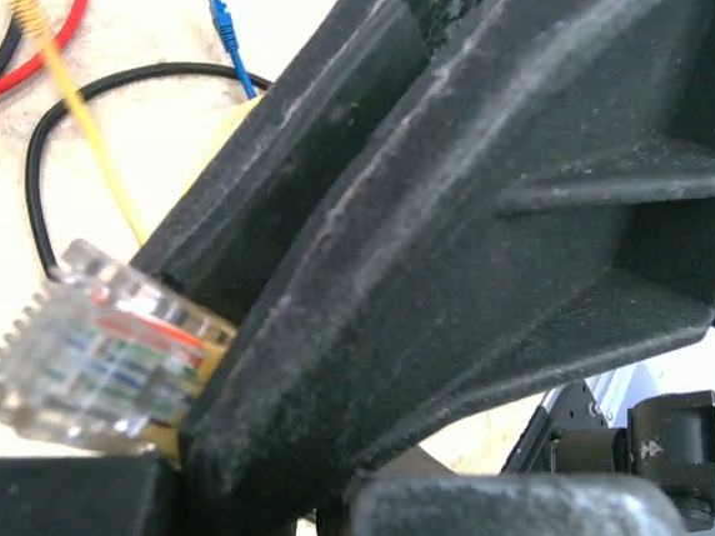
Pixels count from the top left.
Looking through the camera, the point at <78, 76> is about 28.7 cm away.
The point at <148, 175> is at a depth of 29.8 cm.
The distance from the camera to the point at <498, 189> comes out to 4.8 cm.
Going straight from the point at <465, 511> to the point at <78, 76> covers 32.2 cm.
